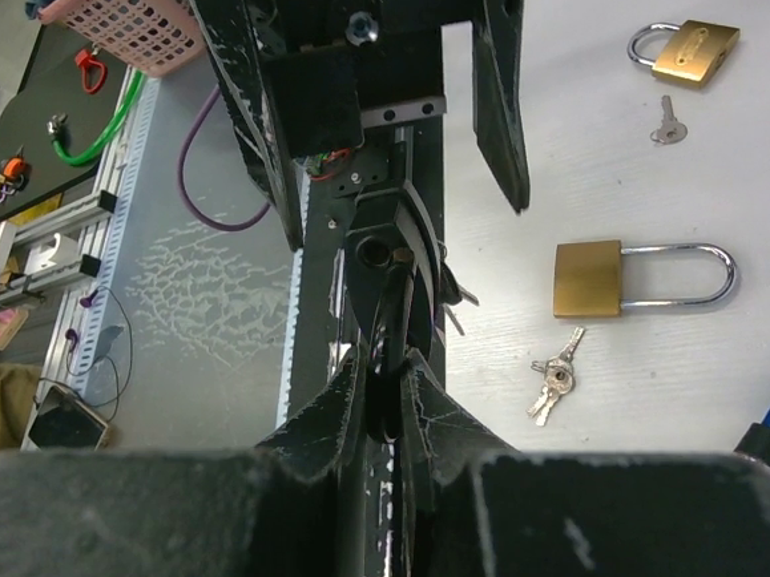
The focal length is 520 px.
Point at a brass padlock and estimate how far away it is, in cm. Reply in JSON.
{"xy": [698, 47], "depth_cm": 38.1}
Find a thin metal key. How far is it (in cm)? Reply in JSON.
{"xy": [674, 130], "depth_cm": 38.5}
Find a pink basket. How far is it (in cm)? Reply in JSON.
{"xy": [140, 17], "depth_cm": 72.1}
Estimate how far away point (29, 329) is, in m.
2.456
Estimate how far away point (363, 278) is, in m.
0.158
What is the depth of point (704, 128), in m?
0.377
